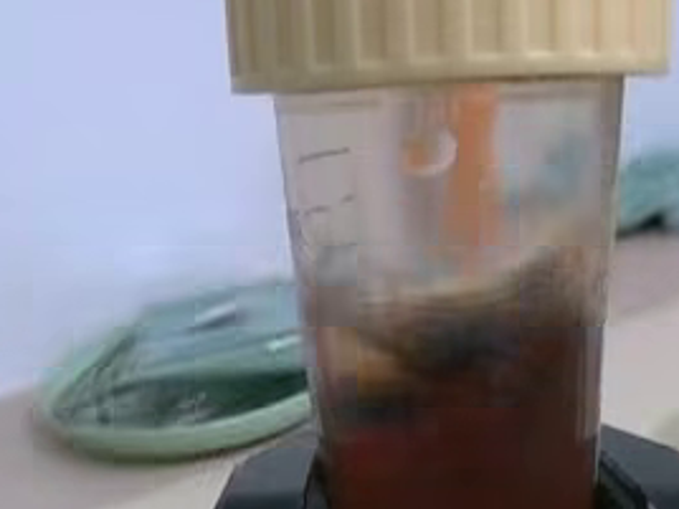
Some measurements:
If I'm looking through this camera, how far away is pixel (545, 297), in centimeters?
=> 7.3 centimeters from the camera.
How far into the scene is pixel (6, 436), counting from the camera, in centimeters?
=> Depth: 57.4 centimeters.
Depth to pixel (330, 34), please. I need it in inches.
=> Roughly 2.7 inches from the viewpoint.
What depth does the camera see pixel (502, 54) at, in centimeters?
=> 6.7 centimeters from the camera.
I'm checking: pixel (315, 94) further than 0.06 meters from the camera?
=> yes
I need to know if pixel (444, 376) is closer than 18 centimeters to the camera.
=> yes
